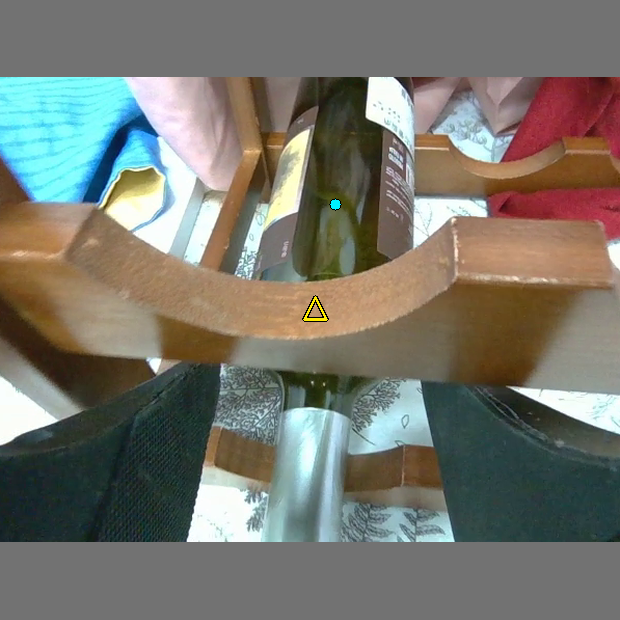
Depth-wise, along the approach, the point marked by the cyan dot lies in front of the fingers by 78 millimetres.
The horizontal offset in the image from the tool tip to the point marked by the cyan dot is 6 millimetres to the right.
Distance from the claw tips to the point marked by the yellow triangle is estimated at 58 millimetres.
